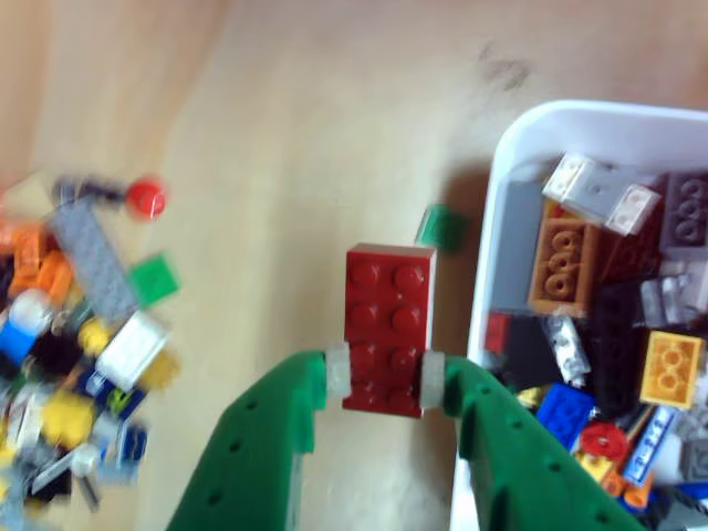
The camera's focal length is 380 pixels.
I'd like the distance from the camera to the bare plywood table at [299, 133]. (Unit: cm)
19.3 centimetres.
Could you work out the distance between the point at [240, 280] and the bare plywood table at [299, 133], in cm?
8.1 centimetres.
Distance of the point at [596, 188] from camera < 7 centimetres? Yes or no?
No.
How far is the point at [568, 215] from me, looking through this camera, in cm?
17.5 centimetres.
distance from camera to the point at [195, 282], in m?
0.205 metres.
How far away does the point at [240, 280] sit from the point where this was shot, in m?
0.202 metres.
